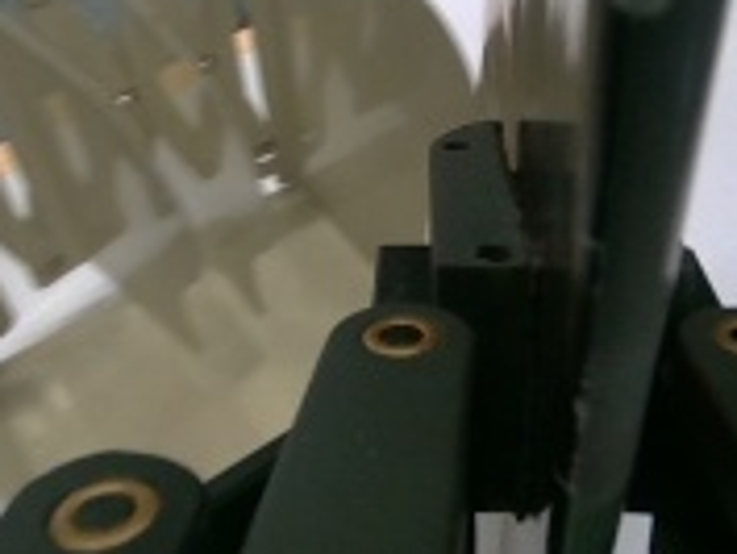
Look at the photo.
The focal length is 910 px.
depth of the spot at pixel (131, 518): 66 mm
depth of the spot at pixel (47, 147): 343 mm
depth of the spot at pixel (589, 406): 65 mm
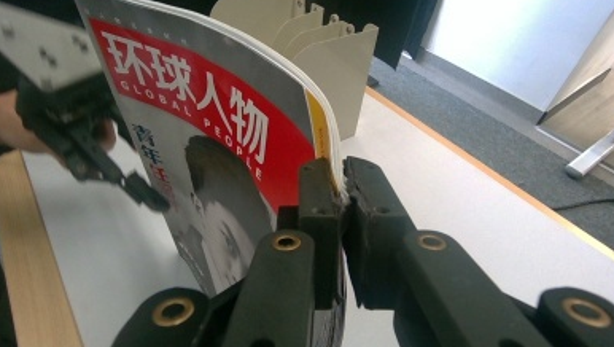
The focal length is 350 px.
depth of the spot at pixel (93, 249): 379 mm
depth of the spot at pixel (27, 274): 358 mm
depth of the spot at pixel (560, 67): 1514 mm
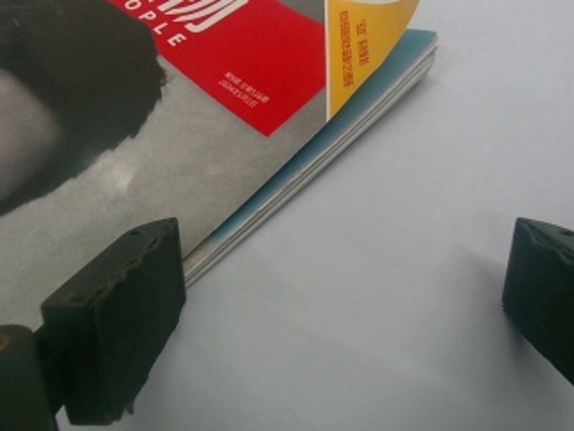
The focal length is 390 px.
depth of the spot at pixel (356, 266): 107 mm
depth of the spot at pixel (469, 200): 115 mm
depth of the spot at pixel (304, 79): 137 mm
